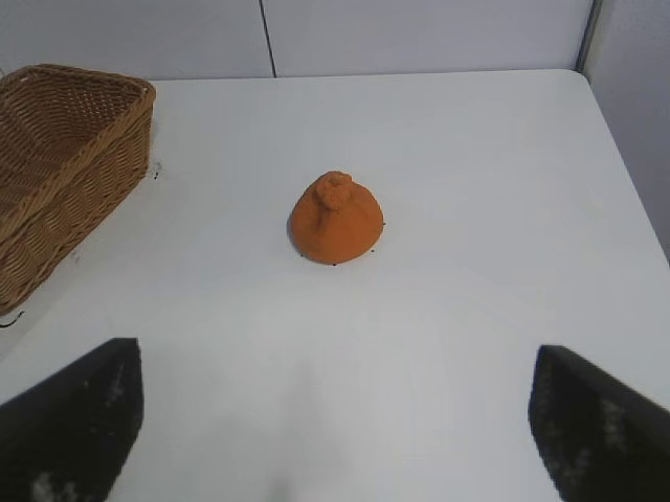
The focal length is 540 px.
Question: Is it the case that point (395, 279) is closer to the camera than point (157, 178)? (Y/N)
Answer: Y

Question: Do you think point (135, 379) or point (153, 440) is closer to the camera?
Answer: Point (135, 379)

Question: Tell me how far into the scene point (99, 271) sits, measured from the camera.
Answer: About 48.6cm

Question: Give the depth of point (166, 390) relative to the camera.
Answer: About 39.8cm

Question: From the camera, how far is point (112, 369)?
Answer: About 10.5cm

Question: what is distance between point (153, 440) and point (157, 178)
Answer: About 29.8cm

Question: How much distance lies between point (166, 390) and point (395, 279), point to point?
Answer: About 20.2cm

